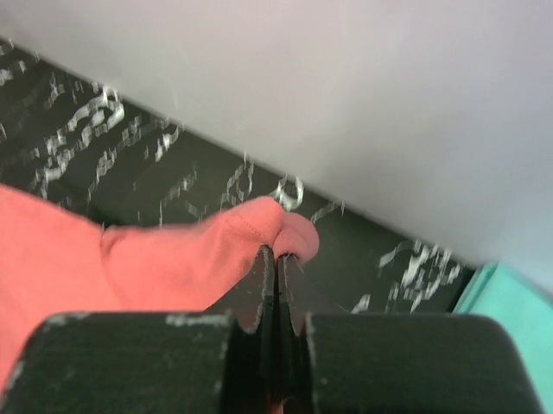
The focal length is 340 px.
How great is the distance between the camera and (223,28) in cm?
20.4

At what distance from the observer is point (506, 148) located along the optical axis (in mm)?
176

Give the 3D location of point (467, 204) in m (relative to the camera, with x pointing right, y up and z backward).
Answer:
(0.129, 0.004, -0.231)

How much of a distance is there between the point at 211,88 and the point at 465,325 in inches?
10.46

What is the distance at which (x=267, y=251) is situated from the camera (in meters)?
0.137

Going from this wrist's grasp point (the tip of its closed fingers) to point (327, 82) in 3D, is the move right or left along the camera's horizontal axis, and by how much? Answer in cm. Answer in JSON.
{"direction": "right", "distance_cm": 3.0}

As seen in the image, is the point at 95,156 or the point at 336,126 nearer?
the point at 336,126

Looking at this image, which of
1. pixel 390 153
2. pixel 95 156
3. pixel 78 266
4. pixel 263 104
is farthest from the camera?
pixel 95 156

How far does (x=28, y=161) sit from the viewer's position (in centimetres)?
32.3

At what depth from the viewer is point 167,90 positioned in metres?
0.300

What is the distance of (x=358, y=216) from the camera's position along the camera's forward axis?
1.019 ft

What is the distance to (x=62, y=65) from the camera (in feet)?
1.202

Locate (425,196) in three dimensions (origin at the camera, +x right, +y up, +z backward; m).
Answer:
(0.106, 0.011, -0.246)

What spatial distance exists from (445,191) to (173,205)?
225mm

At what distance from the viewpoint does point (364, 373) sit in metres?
0.031

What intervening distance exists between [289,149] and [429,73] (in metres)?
0.139

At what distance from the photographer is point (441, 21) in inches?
5.48

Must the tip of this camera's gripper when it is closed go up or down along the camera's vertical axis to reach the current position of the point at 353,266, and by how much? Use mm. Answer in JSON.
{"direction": "down", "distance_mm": 29}

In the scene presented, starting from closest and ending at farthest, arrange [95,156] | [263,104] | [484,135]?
[484,135] → [263,104] → [95,156]

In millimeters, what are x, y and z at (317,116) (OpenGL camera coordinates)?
(26, 64, -231)

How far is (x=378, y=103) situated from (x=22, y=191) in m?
0.321

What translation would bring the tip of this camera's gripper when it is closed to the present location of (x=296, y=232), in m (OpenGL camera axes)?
(0.009, 0.010, -0.003)

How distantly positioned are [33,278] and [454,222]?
335mm

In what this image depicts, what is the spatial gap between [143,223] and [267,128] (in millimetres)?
140

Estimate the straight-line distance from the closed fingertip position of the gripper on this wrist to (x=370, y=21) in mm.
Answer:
115

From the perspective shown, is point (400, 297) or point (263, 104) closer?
point (263, 104)

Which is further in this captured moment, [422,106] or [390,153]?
[390,153]
